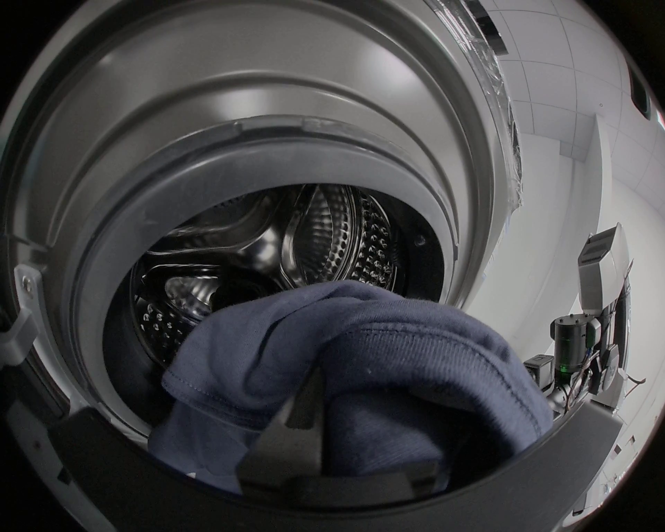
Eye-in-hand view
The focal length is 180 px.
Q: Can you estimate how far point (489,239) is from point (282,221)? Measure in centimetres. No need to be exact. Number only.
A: 33
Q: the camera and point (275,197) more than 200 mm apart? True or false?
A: true
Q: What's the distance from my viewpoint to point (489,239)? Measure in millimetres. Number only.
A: 169
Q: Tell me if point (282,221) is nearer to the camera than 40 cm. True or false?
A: true
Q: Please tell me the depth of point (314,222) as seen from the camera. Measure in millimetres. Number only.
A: 374
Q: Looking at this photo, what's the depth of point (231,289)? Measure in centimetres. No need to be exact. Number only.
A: 30
